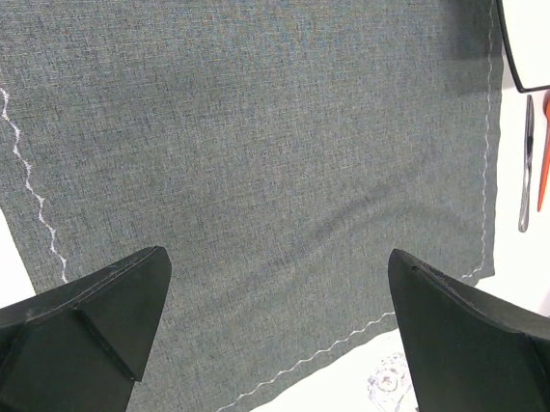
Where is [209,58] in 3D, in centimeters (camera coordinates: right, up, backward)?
(-4.6, 10.4, -27.0)

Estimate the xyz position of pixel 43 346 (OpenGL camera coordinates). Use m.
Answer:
(-0.047, -0.029, -0.078)

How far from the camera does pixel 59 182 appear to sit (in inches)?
9.51

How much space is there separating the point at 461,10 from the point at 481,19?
34 mm

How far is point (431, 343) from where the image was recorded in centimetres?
10.2

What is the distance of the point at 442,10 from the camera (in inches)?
14.35

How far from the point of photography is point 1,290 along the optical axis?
9.55 inches

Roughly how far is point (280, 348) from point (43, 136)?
26.0cm

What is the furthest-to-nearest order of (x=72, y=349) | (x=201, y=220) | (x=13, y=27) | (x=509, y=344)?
(x=201, y=220), (x=13, y=27), (x=72, y=349), (x=509, y=344)

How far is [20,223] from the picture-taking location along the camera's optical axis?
0.237 m

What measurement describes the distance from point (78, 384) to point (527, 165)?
563mm

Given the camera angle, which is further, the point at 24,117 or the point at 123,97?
the point at 123,97

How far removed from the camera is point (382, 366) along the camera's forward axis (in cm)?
42.8

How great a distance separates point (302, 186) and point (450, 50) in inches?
8.57

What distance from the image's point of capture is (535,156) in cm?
49.4

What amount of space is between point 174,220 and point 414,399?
0.318 m

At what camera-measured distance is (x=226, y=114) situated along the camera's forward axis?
28.4cm

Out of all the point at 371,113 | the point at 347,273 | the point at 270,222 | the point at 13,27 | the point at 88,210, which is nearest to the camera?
the point at 13,27

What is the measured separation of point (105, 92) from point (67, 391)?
0.671ft

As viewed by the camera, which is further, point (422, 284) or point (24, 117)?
point (24, 117)

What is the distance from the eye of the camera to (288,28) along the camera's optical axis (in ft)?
0.963

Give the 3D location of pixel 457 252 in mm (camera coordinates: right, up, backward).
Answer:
(226, -57, -455)

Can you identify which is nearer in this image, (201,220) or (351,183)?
(201,220)
